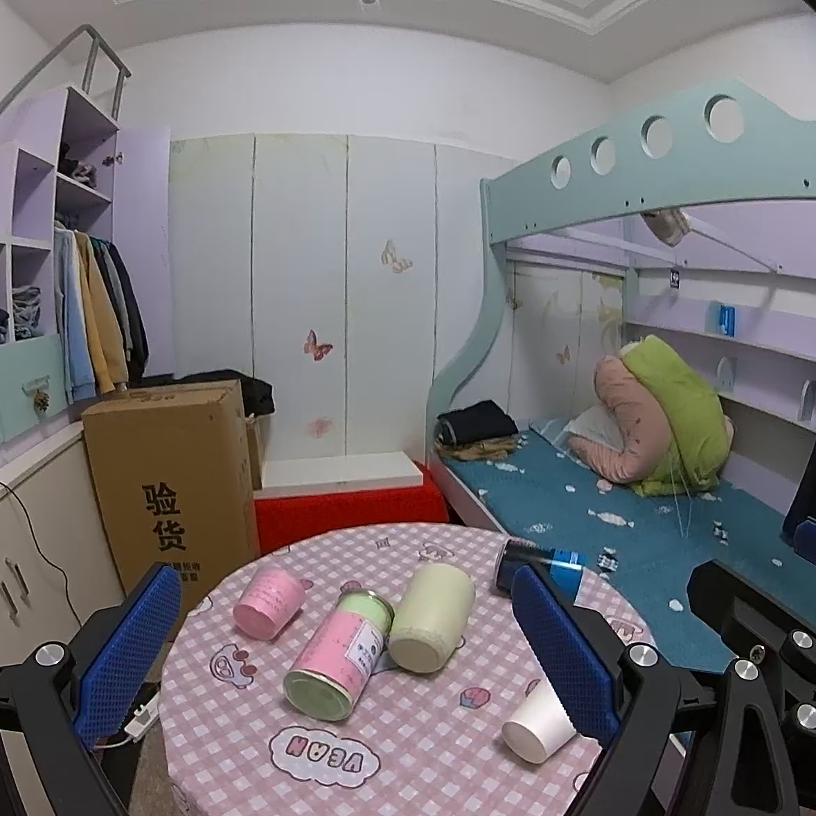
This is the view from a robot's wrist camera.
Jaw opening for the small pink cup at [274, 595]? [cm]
That'd be about 6.3 cm.
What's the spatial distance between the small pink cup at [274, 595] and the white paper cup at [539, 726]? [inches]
Straight line: 12.2 in.
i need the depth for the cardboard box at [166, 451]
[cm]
About 110.7 cm from the camera.
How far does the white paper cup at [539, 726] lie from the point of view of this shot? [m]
0.260 m from the camera.
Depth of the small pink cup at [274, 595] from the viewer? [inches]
Looks like 17.9 in.
